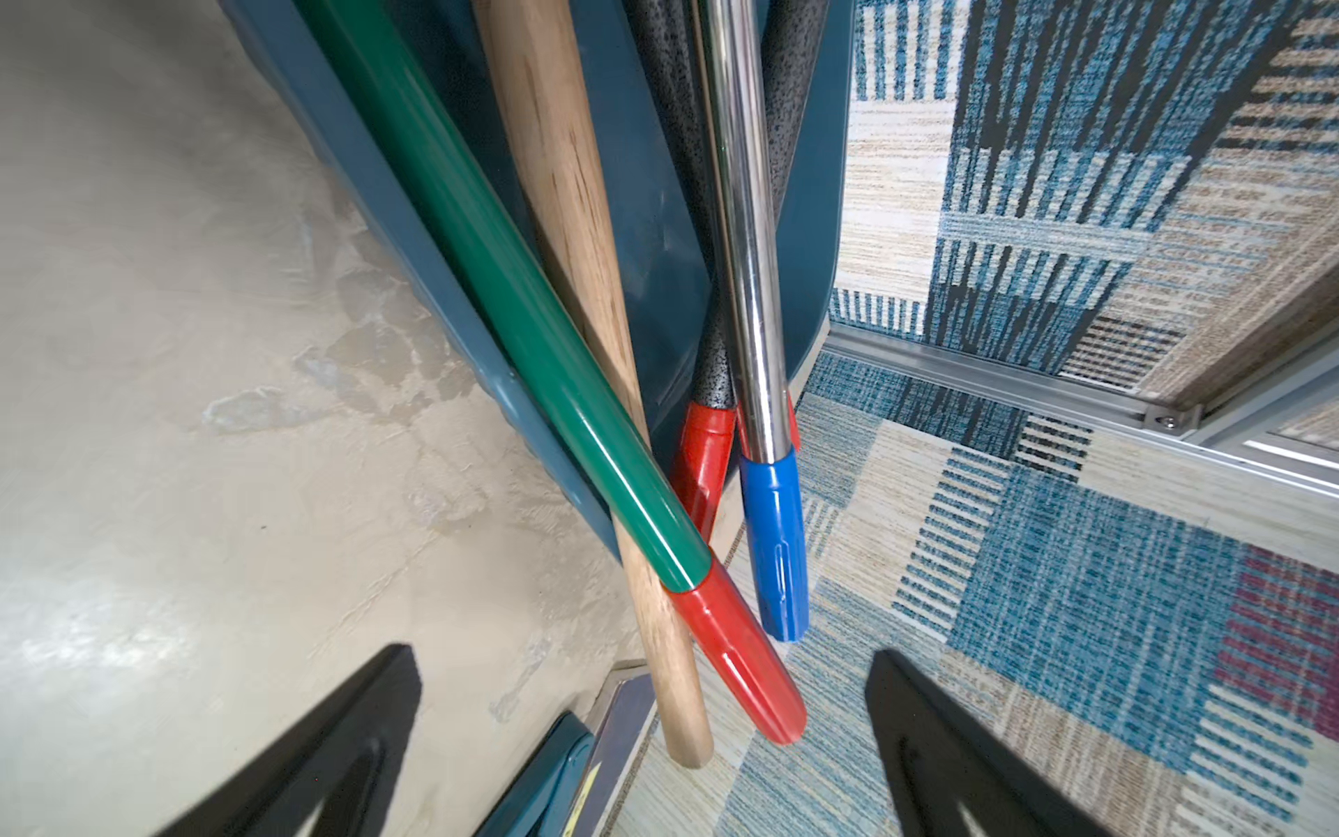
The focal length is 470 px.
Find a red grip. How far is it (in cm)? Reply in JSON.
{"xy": [727, 632], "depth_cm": 19.0}
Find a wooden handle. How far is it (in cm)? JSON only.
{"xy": [527, 33], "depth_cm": 13.5}
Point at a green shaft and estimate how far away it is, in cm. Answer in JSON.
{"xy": [462, 213], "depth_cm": 11.8}
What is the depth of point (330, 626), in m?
0.19
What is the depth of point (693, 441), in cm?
21.3
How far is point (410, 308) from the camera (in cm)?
17.9
